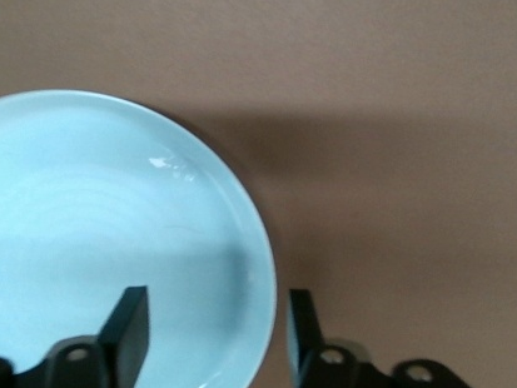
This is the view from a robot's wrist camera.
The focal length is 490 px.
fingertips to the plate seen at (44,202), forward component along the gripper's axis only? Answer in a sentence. Along where the gripper points, the separation between its tips and the plate seen at (44,202) is 2.9 inches.
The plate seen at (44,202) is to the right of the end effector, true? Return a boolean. false
